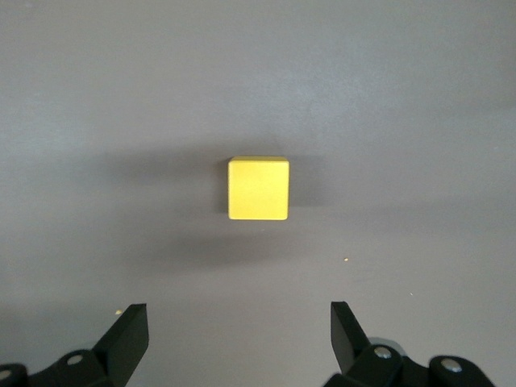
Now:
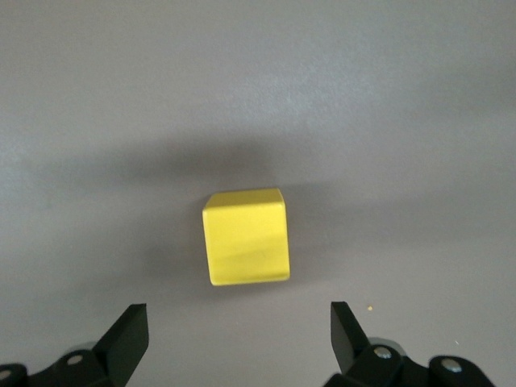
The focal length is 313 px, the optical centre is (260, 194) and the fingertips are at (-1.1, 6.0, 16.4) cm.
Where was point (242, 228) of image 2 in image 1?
[256, 177]
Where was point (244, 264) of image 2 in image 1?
[255, 203]
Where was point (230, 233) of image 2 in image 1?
[248, 180]
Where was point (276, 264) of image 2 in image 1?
[278, 206]
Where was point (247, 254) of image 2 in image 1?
[258, 197]
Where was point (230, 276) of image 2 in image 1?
[244, 213]
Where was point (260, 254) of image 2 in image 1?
[267, 197]
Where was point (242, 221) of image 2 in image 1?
[257, 172]
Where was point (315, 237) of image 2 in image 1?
[309, 197]
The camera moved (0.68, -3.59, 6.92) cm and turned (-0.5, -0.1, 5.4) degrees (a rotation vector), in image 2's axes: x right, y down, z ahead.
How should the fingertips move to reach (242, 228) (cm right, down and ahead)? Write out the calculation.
In image 1: (256, 177)
Lens distortion: small
Corrected for the turn = (256, 177) rotated by (0.5, 0.1, -5.4) degrees = (255, 175)
Shift in y = 175 - 228 = -53 px
Pixels from centre = 175 - 194 = -19 px
Depth = (focal length * move down - pixels from centre * move ahead) / shift = (313 * (-3.59) - (-19) * 6.92) / (-53) = (-1123.67 - (-131.48)) / (-53) = -992.19 / (-53) = 18.7 cm
Right of the camera = (x - centre x) * depth / focal length = (242 - 260) * 18.7 / 313 = -1.1 cm
Down from the camera = (y - centre y) * depth / focal length = (228 - 194) * 18.7 / 313 = 2.0 cm
From the fingertips = (right, down, depth) - fingertips = (-1.1, 2.0, 18.7) - (-1.1, 6.0, 16.4) = (0.0, -4.0, 2.3) cm
Between the fingers? no
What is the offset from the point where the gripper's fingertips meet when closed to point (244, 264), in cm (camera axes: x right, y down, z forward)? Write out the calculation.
In image 1: (255, 203)
Lens distortion: small
Corrected for the turn = (255, 203) rotated by (0.5, 0.1, -5.4) degrees = (256, 201)
Shift in y = 201 - 264 = -63 px
Pixels from centre = 201 - 194 = 7 px
Depth = (focal length * move down - pixels from centre * move ahead) / shift = (313 * (-3.59) - 7 * 6.92) / (-63) = (-1123.67 - 48.44) / (-63) = -1172.11 / (-63) = 18.6 cm
Right of the camera = (x - centre x) * depth / focal length = (244 - 260) * 18.6 / 313 = -1.0 cm
Down from the camera = (y - centre y) * depth / focal length = (264 - 194) * 18.6 / 313 = 4.2 cm
From the fingertips = (right, down, depth) - fingertips = (-1.0, 4.2, 18.6) - (-1.1, 6.0, 16.4) = (0.1, -1.8, 2.2) cm
Between the fingers? no
